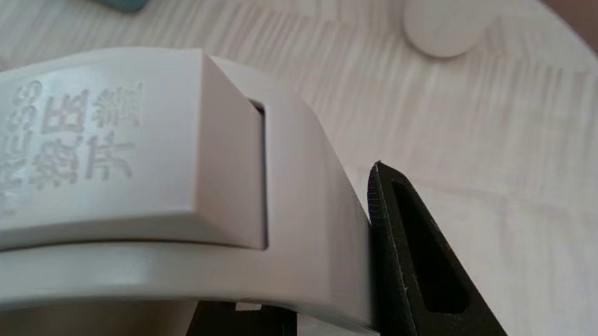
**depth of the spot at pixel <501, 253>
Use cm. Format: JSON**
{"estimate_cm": 33.4}

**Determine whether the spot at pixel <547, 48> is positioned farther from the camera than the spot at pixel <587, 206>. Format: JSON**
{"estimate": true}

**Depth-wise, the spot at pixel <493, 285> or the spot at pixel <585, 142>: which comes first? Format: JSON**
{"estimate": "spot at pixel <493, 285>"}

